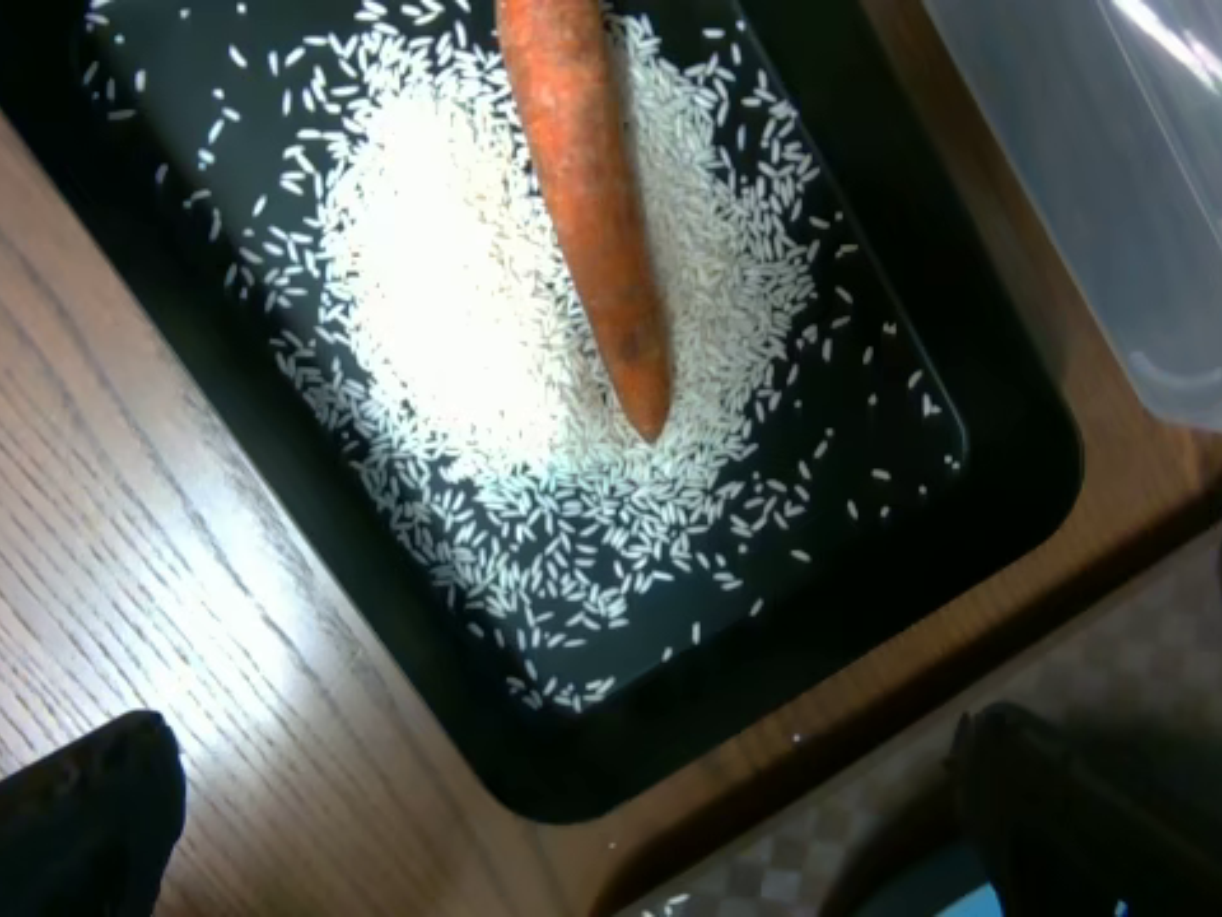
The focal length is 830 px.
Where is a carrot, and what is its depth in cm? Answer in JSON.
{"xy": [553, 42], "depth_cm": 20.4}
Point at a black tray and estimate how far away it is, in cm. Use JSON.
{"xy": [566, 765], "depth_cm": 25.0}
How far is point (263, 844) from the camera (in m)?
0.27
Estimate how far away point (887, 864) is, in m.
0.28
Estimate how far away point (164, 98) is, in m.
0.23
